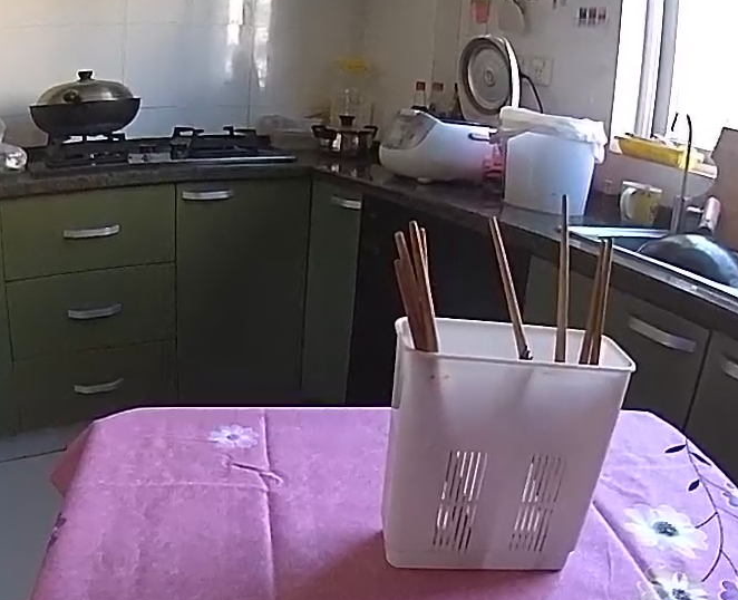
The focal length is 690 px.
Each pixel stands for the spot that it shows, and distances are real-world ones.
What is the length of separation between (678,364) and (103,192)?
1383mm

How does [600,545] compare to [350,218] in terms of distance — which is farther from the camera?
[350,218]

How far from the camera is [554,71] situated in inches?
72.69

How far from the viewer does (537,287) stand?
1.237 m

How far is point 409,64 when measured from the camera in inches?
89.15

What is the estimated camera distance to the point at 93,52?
2012 millimetres

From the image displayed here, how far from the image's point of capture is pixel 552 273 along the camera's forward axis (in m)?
1.203

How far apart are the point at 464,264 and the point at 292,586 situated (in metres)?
1.070

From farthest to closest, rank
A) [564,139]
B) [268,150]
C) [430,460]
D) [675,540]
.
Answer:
[268,150], [564,139], [675,540], [430,460]

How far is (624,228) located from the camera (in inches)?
54.25

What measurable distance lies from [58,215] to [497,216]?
1.067 metres

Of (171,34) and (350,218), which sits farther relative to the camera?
(171,34)

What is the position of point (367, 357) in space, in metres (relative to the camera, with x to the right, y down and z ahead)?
(-0.004, 0.149, 1.794)

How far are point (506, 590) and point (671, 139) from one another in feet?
4.965

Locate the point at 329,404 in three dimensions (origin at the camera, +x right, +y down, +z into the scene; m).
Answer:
(-0.117, 0.307, 2.015)

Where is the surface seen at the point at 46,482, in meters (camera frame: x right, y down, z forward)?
(-0.869, 0.469, 1.654)

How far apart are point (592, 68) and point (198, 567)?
5.608 ft

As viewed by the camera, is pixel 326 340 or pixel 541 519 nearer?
pixel 541 519

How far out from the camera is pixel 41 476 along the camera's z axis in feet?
5.485

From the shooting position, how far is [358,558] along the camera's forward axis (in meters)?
0.438

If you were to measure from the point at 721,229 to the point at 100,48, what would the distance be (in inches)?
73.56

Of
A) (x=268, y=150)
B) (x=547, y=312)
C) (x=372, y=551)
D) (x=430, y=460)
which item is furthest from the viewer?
(x=268, y=150)

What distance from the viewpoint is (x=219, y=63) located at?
2.249 metres
